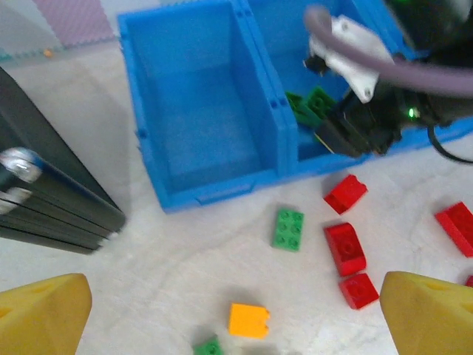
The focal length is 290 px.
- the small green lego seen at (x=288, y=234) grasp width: 3.2 cm
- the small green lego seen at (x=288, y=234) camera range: 35.9 cm
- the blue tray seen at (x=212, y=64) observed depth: 45.2 cm
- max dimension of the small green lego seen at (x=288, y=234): 4.9 cm
